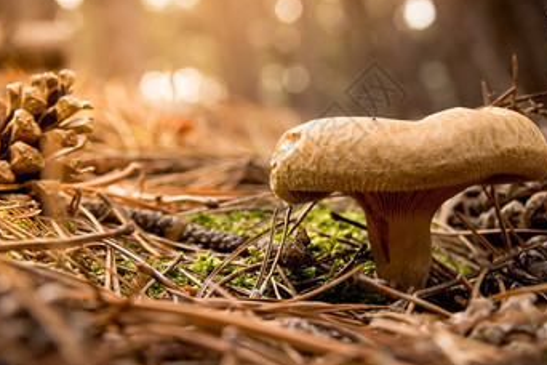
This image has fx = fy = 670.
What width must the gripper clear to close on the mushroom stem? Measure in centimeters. 2.0 cm
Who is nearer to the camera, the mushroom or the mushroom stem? The mushroom
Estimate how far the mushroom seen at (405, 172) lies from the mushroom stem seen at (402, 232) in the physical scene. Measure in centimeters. 4.3 cm
